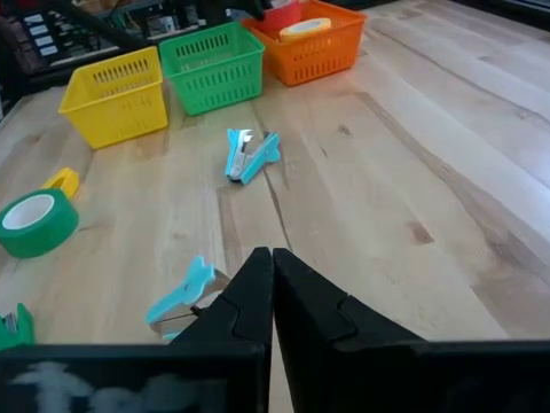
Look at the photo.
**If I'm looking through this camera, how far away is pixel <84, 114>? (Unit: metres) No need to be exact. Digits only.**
0.37

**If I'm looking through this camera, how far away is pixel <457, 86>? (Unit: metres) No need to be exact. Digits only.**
0.38

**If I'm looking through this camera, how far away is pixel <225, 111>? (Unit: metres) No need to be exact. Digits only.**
0.42

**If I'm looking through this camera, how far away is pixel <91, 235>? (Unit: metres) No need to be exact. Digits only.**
0.29

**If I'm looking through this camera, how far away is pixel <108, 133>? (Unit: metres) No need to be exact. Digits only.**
0.39

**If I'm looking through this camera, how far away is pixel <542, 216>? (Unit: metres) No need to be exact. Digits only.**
0.24

